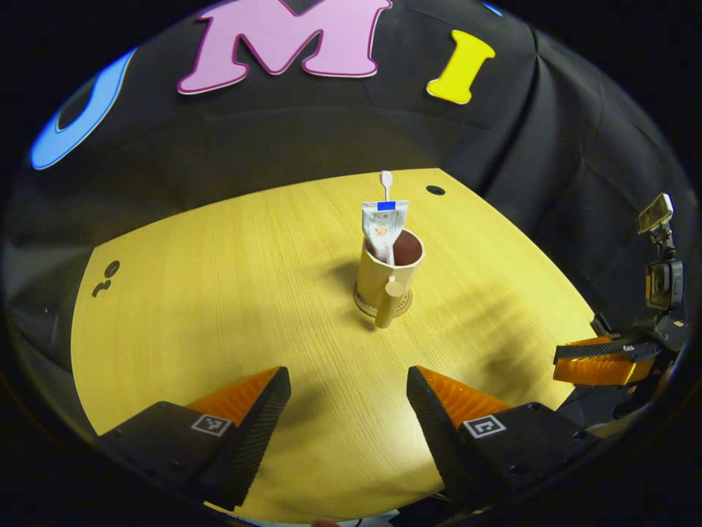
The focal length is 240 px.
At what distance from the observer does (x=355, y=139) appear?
467mm

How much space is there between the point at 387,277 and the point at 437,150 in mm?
552

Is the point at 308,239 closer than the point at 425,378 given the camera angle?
No

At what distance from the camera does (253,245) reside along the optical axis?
402 millimetres

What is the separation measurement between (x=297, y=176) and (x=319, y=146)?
9.8cm

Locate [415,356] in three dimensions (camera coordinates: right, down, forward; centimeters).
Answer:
(8.7, 14.1, 28.1)

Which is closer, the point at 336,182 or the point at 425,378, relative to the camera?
the point at 425,378

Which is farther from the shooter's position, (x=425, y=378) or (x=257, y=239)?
(x=257, y=239)

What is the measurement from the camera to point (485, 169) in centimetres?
70.5

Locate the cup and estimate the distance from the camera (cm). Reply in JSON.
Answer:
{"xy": [388, 274], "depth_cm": 26.0}

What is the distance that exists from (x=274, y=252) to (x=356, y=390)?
0.285 metres

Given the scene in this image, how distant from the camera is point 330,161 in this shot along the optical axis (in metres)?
0.504

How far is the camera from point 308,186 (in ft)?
1.821

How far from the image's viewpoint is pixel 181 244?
1.277ft

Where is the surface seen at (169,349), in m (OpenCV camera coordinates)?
(-0.268, 0.141, 0.245)

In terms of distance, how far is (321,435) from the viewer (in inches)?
7.95

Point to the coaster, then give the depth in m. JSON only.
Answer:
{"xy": [363, 306], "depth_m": 0.331}

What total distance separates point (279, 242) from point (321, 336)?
21.3 centimetres

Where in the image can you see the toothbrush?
(386,179)

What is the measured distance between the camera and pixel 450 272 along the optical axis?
39.1 cm
